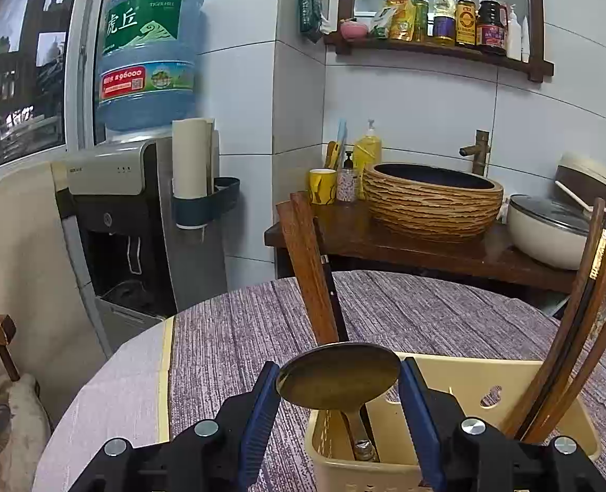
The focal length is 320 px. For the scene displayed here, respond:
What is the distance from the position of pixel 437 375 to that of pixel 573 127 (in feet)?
3.823

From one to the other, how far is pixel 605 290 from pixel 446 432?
140 mm

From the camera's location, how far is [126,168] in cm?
58.0

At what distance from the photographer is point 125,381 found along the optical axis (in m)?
0.314

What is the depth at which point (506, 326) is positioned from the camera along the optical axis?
0.408 metres

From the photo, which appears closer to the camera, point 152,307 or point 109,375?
point 109,375

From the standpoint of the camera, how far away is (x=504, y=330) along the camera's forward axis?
39.8 cm

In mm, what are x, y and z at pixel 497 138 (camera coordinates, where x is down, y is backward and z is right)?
(-387, -899, 639)

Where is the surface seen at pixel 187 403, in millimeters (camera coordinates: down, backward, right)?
(161, -294, -126)

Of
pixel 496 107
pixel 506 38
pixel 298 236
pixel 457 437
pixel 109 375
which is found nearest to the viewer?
pixel 457 437

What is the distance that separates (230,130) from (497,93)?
0.852 meters

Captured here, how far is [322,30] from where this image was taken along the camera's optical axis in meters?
0.754

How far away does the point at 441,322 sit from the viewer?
0.427 meters

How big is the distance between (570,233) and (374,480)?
707mm

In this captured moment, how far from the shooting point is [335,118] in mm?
1076

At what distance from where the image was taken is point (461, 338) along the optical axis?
39.0 centimetres

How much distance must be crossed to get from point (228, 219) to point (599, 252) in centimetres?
85.8

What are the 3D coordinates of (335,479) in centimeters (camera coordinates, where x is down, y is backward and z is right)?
(9.4, -10.4, 1.1)

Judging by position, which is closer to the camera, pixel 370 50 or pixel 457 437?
pixel 457 437

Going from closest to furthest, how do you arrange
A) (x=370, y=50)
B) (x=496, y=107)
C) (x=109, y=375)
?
(x=109, y=375)
(x=496, y=107)
(x=370, y=50)

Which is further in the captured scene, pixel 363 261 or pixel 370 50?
pixel 370 50

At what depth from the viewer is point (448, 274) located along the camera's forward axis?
676 millimetres

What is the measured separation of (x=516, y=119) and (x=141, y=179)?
1.106m
